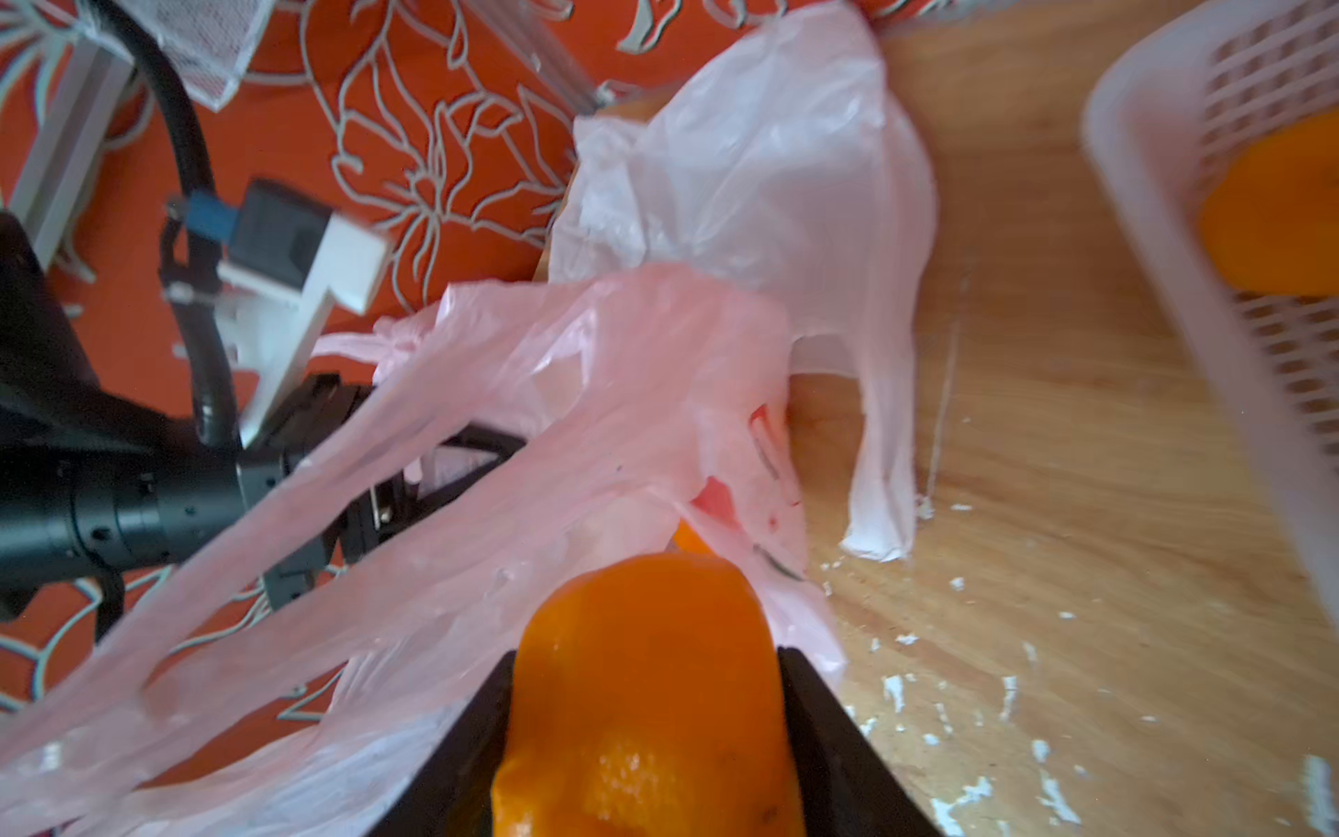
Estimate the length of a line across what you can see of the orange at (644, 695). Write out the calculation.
Real size ~ 4.5 cm
Endpoints: (512, 695), (782, 695)
Size in pixels = 782 - 512 = 270 px
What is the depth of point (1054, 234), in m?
0.303
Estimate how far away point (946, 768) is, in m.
0.268
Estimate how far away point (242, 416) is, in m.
0.204
